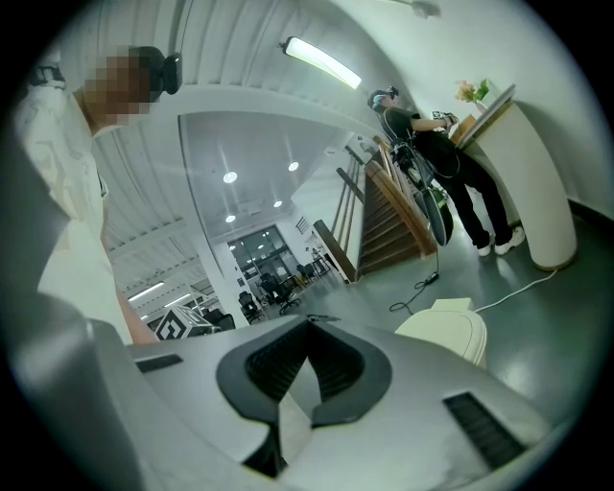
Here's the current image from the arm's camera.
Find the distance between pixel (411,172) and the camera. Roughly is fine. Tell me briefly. Estimated at 3 feet.
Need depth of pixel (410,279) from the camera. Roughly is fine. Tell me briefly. About 4 feet from the camera.
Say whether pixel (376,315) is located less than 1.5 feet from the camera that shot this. no
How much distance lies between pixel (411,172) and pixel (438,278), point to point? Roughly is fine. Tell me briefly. Looks like 3 feet.
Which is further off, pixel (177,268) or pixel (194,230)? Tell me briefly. Pixel (177,268) is the farther one.
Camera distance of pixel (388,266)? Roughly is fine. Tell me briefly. About 7 feet from the camera.
